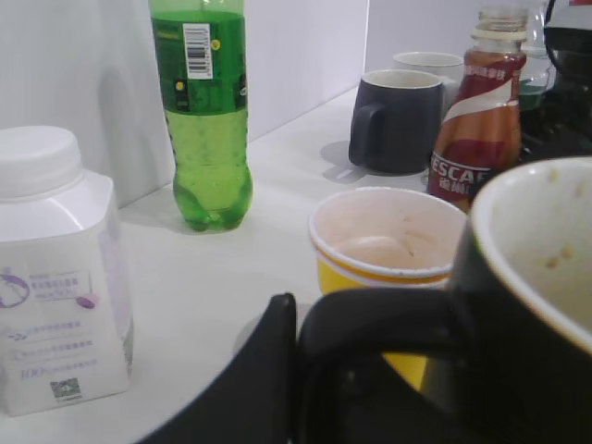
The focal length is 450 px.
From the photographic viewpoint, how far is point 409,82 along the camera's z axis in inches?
18.60

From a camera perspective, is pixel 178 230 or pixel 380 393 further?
pixel 178 230

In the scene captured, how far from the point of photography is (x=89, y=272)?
0.615 ft

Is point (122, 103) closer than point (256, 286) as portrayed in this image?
No

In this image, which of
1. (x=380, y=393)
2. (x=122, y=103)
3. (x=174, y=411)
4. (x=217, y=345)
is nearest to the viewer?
(x=380, y=393)

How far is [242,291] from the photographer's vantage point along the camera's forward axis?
0.284 m

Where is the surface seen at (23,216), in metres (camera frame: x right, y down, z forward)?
(-0.104, 0.005, 0.175)

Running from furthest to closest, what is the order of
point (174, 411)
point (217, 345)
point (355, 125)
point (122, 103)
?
point (355, 125) → point (122, 103) → point (217, 345) → point (174, 411)

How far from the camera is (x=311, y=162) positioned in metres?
0.474

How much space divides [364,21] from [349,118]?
231 mm

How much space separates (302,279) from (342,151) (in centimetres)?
24.0

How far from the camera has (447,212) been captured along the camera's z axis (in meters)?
0.210

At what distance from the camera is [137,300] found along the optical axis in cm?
27.7

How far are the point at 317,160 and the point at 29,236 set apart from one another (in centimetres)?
33.4

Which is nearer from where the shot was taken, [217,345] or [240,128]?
[217,345]

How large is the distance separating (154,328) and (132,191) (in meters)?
0.169

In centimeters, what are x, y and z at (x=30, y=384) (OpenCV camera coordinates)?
(-11.6, 7.9, 20.1)

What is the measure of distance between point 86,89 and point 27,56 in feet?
0.152

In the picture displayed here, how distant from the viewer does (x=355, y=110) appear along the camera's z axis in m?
0.451

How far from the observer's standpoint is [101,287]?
193 mm

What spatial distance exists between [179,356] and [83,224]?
0.306ft

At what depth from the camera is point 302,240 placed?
33.9cm

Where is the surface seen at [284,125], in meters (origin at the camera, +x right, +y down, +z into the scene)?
(-0.016, -0.103, 0.587)
